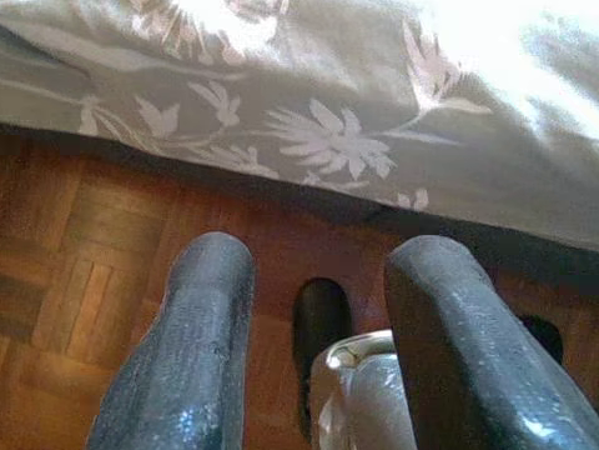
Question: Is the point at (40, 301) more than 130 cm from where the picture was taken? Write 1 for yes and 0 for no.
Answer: 0

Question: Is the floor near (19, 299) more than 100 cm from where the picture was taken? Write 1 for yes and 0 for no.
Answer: 0

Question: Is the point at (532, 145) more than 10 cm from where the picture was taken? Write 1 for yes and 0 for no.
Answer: 1

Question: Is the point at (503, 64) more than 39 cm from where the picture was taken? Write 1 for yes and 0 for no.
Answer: 0

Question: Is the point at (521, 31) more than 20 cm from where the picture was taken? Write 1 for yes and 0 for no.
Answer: 1

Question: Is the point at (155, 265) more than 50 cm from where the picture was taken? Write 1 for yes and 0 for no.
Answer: 1

